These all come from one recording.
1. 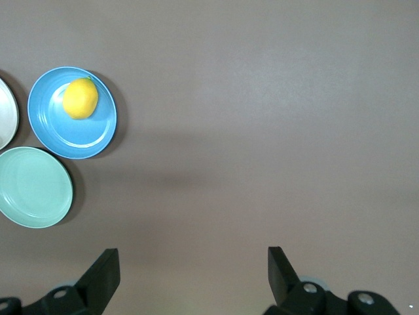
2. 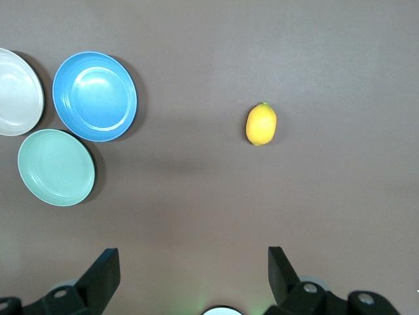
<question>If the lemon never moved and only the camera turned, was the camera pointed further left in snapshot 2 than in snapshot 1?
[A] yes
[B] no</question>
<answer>[A] yes</answer>
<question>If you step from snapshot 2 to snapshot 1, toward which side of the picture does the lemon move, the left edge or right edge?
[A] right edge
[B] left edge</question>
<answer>[B] left edge</answer>
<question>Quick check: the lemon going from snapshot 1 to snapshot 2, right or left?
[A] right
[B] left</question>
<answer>[A] right</answer>
